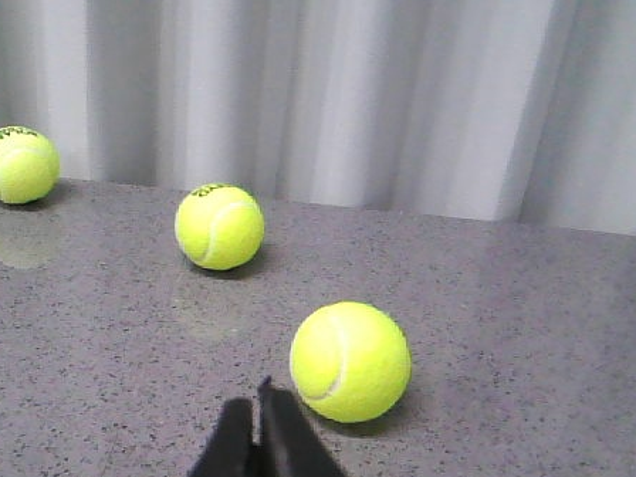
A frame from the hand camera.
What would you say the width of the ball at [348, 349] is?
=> 2.6 in
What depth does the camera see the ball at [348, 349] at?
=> 14.6 in
